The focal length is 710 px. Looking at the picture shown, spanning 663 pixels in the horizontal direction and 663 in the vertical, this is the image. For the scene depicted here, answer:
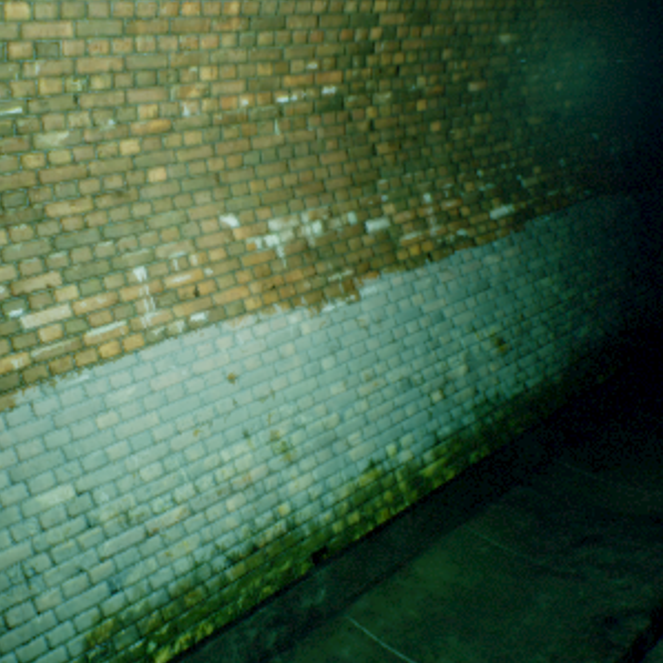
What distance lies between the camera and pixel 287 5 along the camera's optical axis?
181 inches

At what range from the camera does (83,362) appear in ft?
12.3

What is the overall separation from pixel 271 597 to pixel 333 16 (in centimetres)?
383

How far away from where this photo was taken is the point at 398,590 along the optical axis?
15.0 feet

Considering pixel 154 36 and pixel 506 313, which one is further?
pixel 506 313

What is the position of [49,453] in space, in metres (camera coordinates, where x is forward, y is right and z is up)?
(3.53, -1.49, -0.64)

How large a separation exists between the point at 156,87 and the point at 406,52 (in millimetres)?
2369

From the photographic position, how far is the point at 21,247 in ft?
11.7

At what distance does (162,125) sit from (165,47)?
1.44ft

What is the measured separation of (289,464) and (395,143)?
108 inches

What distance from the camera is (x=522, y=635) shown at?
13.8ft

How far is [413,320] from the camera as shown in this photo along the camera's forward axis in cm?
568

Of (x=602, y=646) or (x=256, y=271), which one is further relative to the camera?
(x=256, y=271)

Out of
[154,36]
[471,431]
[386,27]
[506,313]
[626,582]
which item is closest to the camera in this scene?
[154,36]

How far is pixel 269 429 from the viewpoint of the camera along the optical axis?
4541 mm

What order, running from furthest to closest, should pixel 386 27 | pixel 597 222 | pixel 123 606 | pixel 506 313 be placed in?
1. pixel 597 222
2. pixel 506 313
3. pixel 386 27
4. pixel 123 606

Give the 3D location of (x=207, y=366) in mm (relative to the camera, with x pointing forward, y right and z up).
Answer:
(4307, -786, -217)

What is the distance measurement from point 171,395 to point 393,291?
2.14 metres

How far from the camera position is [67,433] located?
3.62 metres

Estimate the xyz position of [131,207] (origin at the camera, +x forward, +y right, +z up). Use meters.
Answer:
(4.06, -1.20, 0.74)

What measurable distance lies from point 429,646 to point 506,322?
3082 mm

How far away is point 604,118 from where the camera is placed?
325 inches

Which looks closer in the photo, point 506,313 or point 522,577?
point 522,577
